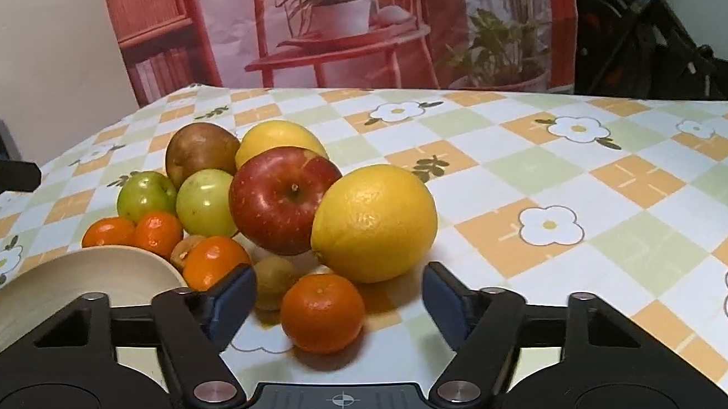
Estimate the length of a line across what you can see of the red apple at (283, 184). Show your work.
Real size ≈ 5.9 cm
Edges: (257, 245), (300, 147)
Size in the image = √((300 - 257)² + (245 - 147)²) = 107 px
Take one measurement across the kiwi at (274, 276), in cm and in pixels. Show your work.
Real size ≈ 3.0 cm
Edges: (255, 309), (286, 258)
Size in the image = √((286 - 255)² + (309 - 258)²) = 60 px
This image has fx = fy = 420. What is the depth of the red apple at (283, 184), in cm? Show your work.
Distance from the camera = focal length × real size / size in the image = 420 × 5.9 / 107 = 23.2 cm
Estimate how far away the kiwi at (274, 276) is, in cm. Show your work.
Distance from the camera = focal length × real size / size in the image = 420 × 3.0 / 60 = 21.0 cm
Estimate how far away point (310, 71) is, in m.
0.968
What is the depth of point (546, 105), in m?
0.367
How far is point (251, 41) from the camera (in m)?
0.903
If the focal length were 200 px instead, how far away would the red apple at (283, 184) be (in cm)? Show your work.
Distance from the camera = focal length × real size / size in the image = 200 × 5.9 / 107 = 11.0 cm
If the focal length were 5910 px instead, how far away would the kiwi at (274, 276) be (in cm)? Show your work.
Distance from the camera = focal length × real size / size in the image = 5910 × 3.0 / 60 = 295.5 cm
